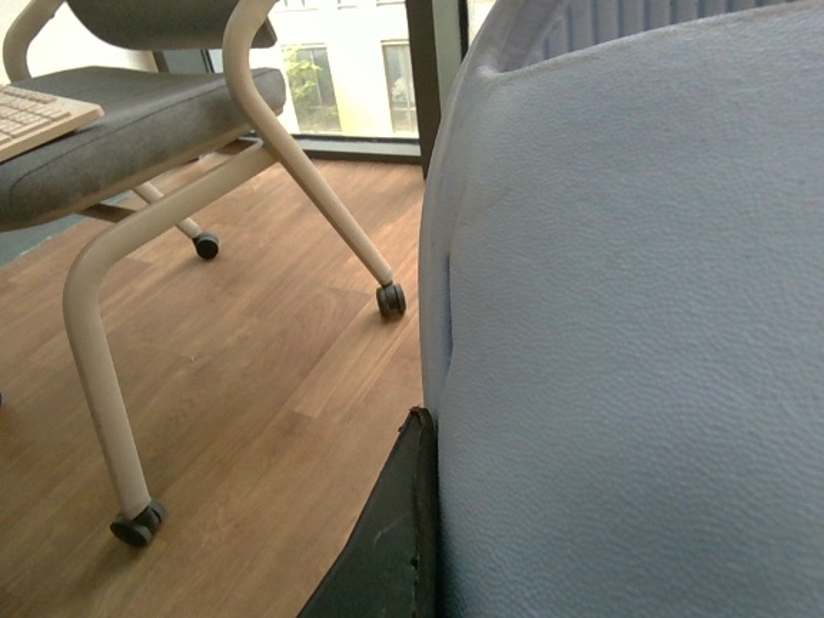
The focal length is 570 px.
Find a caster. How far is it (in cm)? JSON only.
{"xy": [136, 532], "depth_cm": 67.0}
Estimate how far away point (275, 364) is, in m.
0.938
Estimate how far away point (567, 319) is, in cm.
6.8
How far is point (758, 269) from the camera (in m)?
0.060
